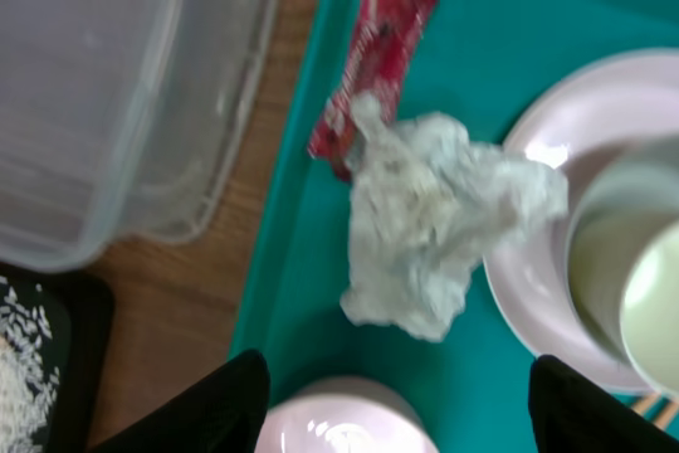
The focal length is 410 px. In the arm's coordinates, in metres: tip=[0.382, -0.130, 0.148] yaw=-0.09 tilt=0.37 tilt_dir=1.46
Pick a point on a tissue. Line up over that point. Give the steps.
Tissue: pixel (452, 196)
Spot straight below the gripper: (397, 284)
Gap right in the picture ≈ 0.026 m
Gap up in the picture ≈ 0.041 m
Picture right, in the arm's axes = (cos(yaw), sin(yaw)) = (cos(-0.09), sin(-0.09)) = (0.996, -0.090)
Picture up, in the arm's axes = (-sin(yaw), cos(yaw)) = (0.090, 0.996)
Move = gap right * picture right + gap up * picture up = 0.026 * (0.996, -0.090) + 0.041 * (0.090, 0.996) = (0.030, 0.038) m
New position = tip + move = (0.382, -0.130) + (0.030, 0.038) = (0.412, -0.092) m
Length of the move = sqrt(0.030^2 + 0.038^2) = 0.048 m
Lined up to begin with (within 0.02 m)? 0.048 >= 0.02, so no
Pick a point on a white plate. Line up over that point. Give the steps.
White plate: pixel (646, 93)
Spot straight below the gripper: (397, 284)
Gap right in the picture ≈ 0.135 m
Gap up in the picture ≈ 0.098 m
Picture right, in the arm's axes = (cos(yaw), sin(yaw)) = (cos(-0.09), sin(-0.09)) = (0.996, -0.090)
Picture up, in the arm's axes = (-sin(yaw), cos(yaw)) = (0.090, 0.996)
Move = gap right * picture right + gap up * picture up = 0.135 * (0.996, -0.090) + 0.098 * (0.090, 0.996) = (0.143, 0.085) m
New position = tip + move = (0.382, -0.130) + (0.143, 0.085) = (0.525, -0.045) m
Length of the move = sqrt(0.143^2 + 0.085^2) = 0.166 m
Lined up to begin with (within 0.02 m)? 0.166 >= 0.02, so no
